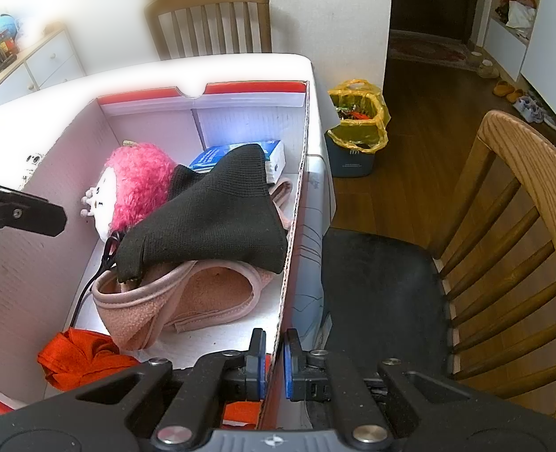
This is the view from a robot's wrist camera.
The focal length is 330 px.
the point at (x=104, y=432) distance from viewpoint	2 inches
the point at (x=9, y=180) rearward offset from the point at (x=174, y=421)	15 inches
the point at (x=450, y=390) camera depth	3 inches
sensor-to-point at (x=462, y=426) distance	2 inches
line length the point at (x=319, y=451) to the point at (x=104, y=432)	2 inches
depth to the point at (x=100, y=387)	3 inches
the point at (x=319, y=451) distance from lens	2 inches
